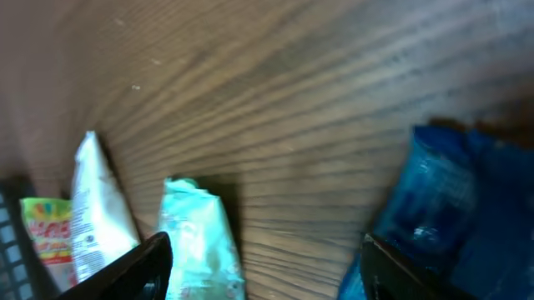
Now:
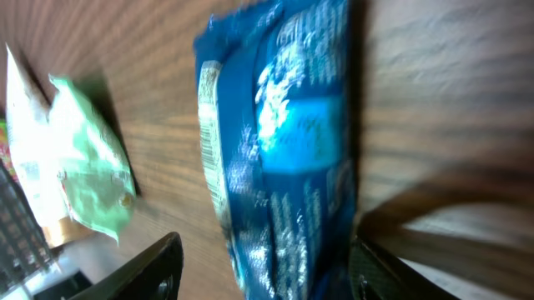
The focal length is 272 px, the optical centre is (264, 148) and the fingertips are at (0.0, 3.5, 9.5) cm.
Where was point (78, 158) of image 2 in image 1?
[202, 272]
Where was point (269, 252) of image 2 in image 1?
out of view
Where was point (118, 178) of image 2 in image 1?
[231, 289]
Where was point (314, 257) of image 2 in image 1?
out of view
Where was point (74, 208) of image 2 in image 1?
out of view
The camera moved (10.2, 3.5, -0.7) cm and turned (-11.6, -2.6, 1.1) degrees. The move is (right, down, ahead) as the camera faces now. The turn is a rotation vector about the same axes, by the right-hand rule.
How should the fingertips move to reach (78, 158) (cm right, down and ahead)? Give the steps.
Match in image 1: (202, 272)
Lens distortion: small
With the camera's turn undone = (202, 272) rotated by (11.6, 2.6, -1.1) degrees = (220, 211)
Shift in x = 220 - 78 = 142 px
Pixels from centre = 220 - 264 = -44 px
Depth = (focal length * move right - pixels from centre * move ahead) / shift = (272 * 10.2 - (-44) * (-0.7)) / 142 = (2774.4 - 30.8) / 142 = 2743.6 / 142 = 19.3 cm
Right of the camera: about -13.4 cm
Down from the camera: about 0.7 cm
From the fingertips = (right, down, depth) - fingertips = (-13.4, 0.7, 19.3) - (0.0, 3.5, 9.5) = (-13.4, -2.8, 9.8) cm
Would closing now pinch that exact spot? no
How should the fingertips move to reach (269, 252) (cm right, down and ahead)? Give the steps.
Match in image 1: out of view, so can't triangulate
Estimated depth: about 7.9 cm
Right of the camera = (x - centre x) * depth / focal length = (269 - 264) * 7.9 / 272 = 0.1 cm
Down from the camera = (y - centre y) * depth / focal length = (252 - 148) * 7.9 / 272 = 3.0 cm
From the fingertips = (right, down, depth) - fingertips = (0.1, 3.0, 7.9) - (0.0, 3.5, 9.5) = (0.1, -0.5, -1.6) cm
Would closing now pinch that exact spot? maybe
